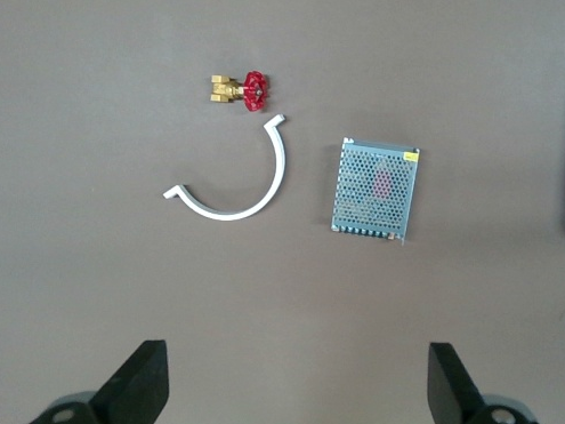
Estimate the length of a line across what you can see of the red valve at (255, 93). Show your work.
True span ≈ 4.9 cm
Edge pixels: (255, 71), (255, 110)
Apparent span = 110 - 71 = 39 px
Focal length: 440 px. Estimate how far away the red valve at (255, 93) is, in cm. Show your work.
Distance = focal length * true span / apparent span = 440 * 4.9 / 39 = 55.3 cm
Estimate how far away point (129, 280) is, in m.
0.662
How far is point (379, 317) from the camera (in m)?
0.651
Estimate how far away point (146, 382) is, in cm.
13.4
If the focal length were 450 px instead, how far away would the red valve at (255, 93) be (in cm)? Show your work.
Distance = focal length * true span / apparent span = 450 * 4.9 / 39 = 56.5 cm
